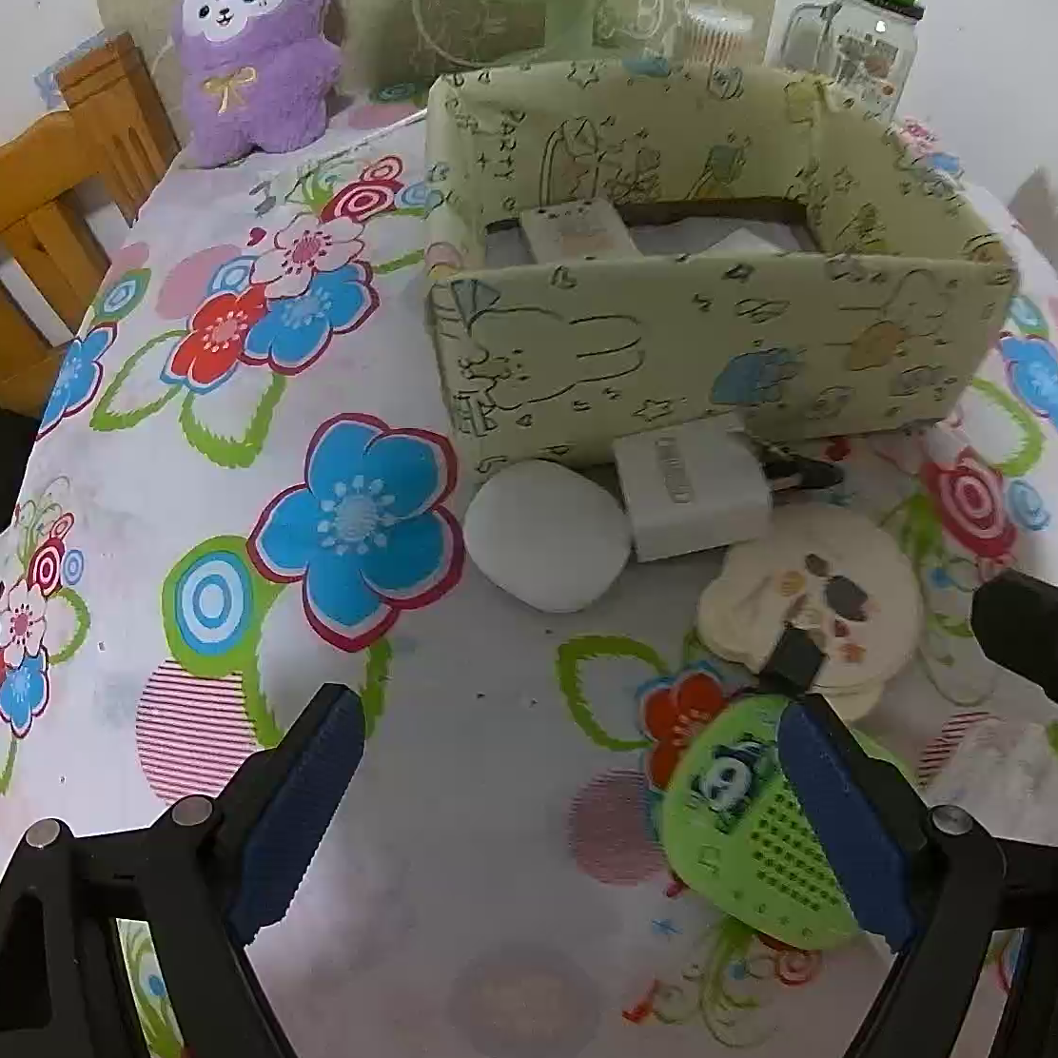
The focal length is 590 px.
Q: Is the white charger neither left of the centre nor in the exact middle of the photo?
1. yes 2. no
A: 1.
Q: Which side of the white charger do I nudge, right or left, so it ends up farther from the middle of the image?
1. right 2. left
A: 2.
